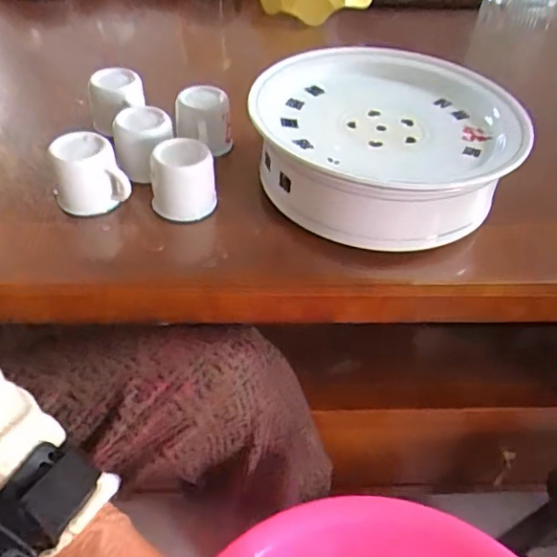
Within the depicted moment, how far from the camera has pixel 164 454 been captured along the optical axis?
0.403 meters

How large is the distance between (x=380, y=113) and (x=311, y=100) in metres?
0.064

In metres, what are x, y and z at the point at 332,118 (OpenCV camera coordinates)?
(0.047, -0.140, 0.477)

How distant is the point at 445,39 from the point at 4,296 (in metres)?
0.829

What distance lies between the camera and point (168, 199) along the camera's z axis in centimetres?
45.0

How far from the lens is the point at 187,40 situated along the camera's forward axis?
937 millimetres

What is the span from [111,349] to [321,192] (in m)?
0.196

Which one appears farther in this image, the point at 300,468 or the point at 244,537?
the point at 300,468

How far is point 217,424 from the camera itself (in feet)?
1.349

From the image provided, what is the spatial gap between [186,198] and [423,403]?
33.5 cm

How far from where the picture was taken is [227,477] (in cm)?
50.7

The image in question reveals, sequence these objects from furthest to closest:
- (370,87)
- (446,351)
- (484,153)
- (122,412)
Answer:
(446,351)
(370,87)
(484,153)
(122,412)

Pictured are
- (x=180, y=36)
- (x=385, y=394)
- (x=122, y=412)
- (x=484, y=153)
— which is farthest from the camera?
(x=180, y=36)

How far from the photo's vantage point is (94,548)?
0.267 meters

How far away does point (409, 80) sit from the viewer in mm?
533

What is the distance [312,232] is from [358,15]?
536mm

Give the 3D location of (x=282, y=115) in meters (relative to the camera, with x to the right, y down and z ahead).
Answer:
(0.004, -0.142, 0.476)

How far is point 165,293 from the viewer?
41.5 cm

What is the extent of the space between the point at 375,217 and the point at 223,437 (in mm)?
210

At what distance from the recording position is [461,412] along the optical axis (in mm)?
589

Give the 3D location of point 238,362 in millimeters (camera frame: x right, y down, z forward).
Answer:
(-30, 64, 416)

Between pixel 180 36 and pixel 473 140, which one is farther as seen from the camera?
pixel 180 36

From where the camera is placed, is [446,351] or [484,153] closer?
[484,153]
